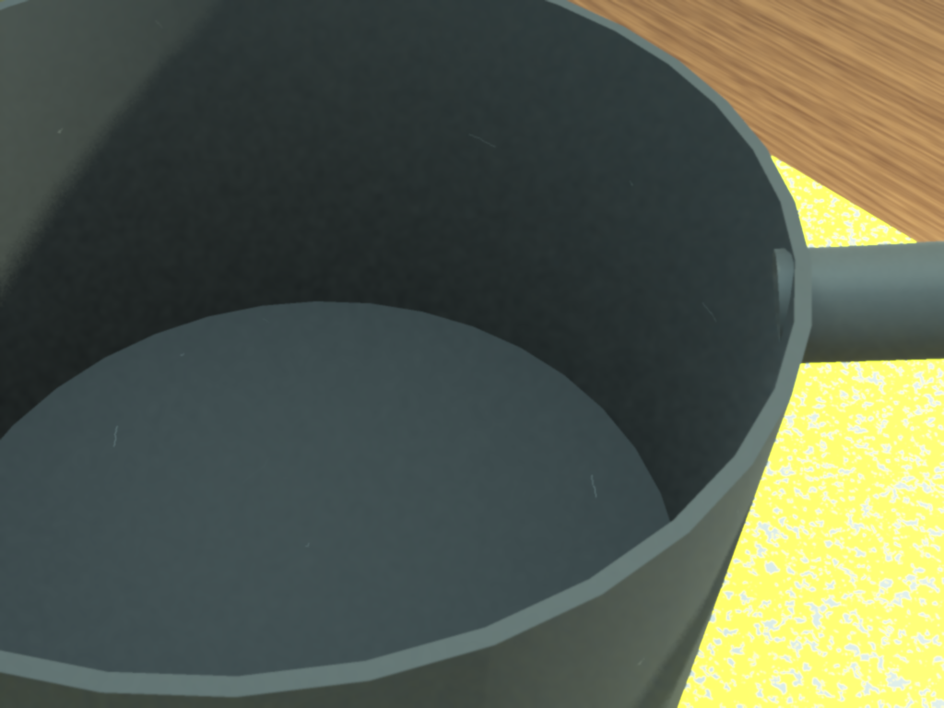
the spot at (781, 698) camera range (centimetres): 28.9
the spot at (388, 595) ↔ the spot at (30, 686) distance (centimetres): 14.5
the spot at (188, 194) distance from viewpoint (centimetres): 33.6
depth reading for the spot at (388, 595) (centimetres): 30.1
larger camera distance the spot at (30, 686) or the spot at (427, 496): spot at (427, 496)
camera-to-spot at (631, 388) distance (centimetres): 32.8
